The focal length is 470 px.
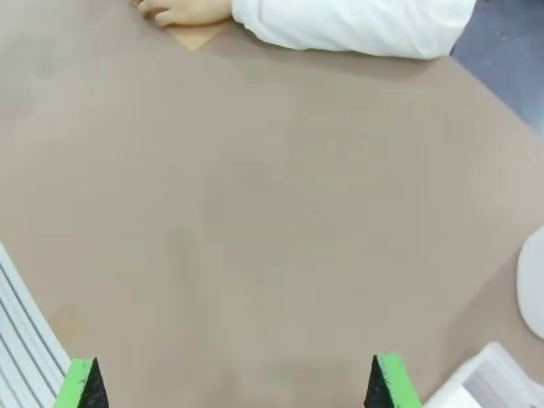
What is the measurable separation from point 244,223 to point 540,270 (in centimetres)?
31.4

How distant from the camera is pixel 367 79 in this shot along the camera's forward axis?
56.9 centimetres

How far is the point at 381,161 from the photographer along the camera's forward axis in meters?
0.527

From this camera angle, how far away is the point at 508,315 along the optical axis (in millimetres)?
456

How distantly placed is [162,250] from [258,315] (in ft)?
0.414

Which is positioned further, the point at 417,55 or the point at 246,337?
the point at 417,55

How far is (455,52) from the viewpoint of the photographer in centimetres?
168.5

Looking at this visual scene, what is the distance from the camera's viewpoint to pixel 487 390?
0.418m

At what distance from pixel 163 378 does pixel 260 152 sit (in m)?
0.271

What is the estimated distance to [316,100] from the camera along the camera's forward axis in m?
0.560

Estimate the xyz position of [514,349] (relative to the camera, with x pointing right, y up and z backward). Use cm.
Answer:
(26.3, -15.1, -44.3)

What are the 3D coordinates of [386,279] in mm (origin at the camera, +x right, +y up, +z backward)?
(120, -77, -478)

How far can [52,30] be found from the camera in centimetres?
63.6

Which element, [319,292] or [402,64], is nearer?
[319,292]

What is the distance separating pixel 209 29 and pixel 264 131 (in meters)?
0.183

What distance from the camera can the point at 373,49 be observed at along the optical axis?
0.560 meters

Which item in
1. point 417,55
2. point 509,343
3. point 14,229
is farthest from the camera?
point 417,55

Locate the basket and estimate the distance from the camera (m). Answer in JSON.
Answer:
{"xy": [503, 399], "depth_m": 0.405}
